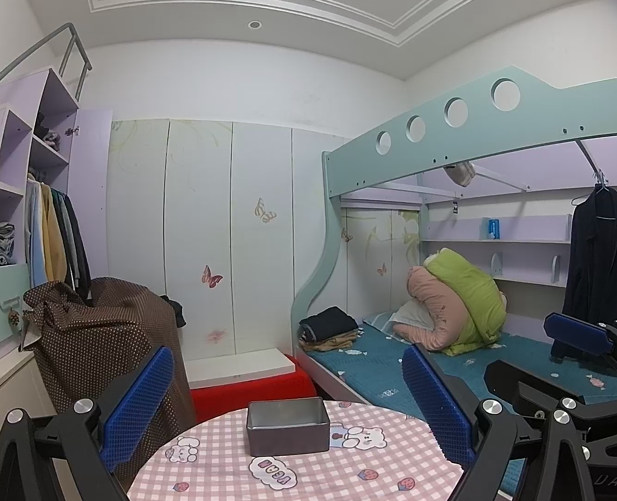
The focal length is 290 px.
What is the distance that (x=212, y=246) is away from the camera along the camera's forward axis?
1.63 m

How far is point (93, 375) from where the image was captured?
2.279ft

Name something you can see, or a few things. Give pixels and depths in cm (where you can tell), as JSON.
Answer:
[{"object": "hanger", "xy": [601, 186]}, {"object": "teal printed sheet", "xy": [381, 373], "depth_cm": 128.7}, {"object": "grey rectangular metal tin", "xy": [287, 426], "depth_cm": 41.2}]

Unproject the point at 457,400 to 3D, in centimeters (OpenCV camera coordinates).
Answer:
(4.9, 4.8, 7.5)

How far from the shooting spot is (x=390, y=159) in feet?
4.28

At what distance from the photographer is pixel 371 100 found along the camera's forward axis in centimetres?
217.9

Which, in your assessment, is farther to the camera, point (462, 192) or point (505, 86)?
point (462, 192)

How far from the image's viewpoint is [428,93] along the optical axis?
2119 millimetres

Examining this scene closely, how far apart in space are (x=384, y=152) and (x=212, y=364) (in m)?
1.51

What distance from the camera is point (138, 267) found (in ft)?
4.71

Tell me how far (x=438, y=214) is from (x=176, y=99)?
212.4 centimetres

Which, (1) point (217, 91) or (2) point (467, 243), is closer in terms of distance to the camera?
(1) point (217, 91)

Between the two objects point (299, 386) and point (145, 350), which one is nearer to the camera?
point (145, 350)

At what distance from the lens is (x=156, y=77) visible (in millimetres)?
1447

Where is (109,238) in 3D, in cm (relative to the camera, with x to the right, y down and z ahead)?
(-113.1, -8.6, 135.6)

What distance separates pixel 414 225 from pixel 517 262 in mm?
955

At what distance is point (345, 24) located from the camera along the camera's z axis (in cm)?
158.6

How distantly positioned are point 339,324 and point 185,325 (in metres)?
0.93
